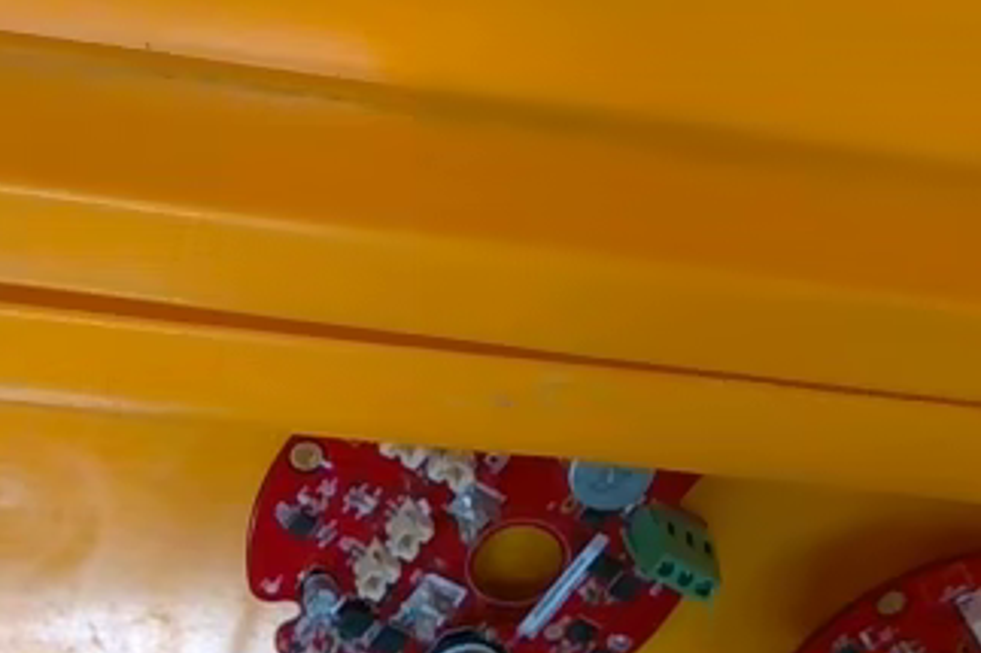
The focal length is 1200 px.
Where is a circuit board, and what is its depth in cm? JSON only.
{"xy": [372, 560], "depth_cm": 23.0}
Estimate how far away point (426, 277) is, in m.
0.163
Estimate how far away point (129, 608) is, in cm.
24.9
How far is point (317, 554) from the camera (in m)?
0.232
